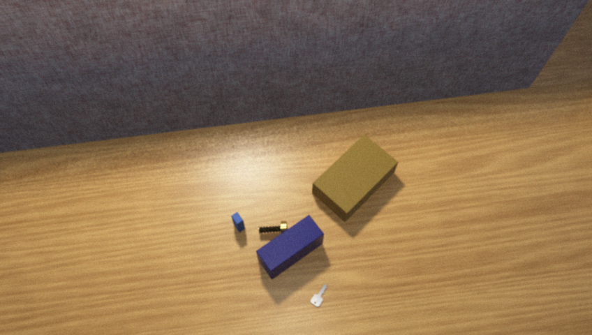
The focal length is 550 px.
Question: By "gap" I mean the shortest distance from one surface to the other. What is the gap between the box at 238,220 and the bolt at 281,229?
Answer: 2.8 cm

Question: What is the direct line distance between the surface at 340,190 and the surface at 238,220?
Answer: 21.3 cm

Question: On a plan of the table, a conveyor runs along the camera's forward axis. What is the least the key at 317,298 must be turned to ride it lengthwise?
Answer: 33 degrees

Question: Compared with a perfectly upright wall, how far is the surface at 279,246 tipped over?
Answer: 90 degrees

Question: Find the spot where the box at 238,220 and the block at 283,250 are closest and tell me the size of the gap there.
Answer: 7.0 cm

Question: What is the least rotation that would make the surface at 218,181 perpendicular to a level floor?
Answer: 90 degrees

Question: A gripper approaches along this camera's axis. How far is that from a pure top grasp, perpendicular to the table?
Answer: 26 degrees

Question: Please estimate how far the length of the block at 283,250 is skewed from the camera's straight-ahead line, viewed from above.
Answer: 54 degrees

